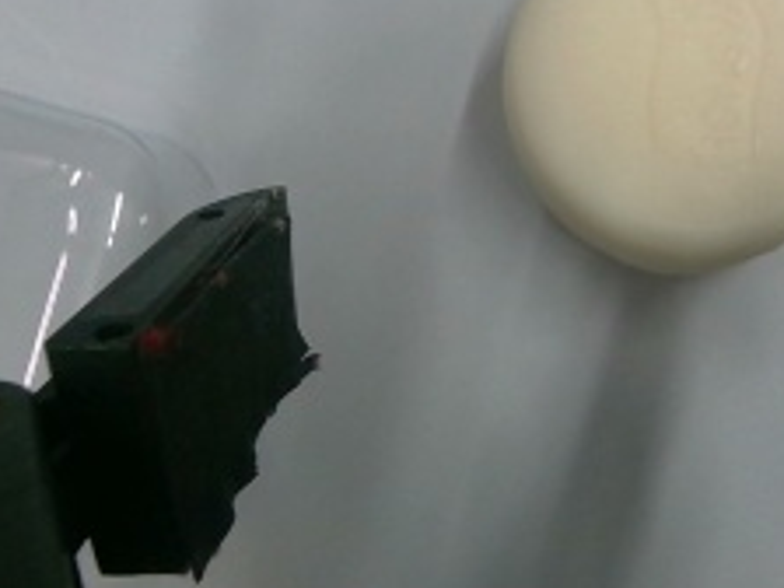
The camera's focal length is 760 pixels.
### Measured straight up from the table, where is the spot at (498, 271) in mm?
Its height is 0mm.

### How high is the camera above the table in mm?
The camera is at 161mm.

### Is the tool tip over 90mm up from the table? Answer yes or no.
no

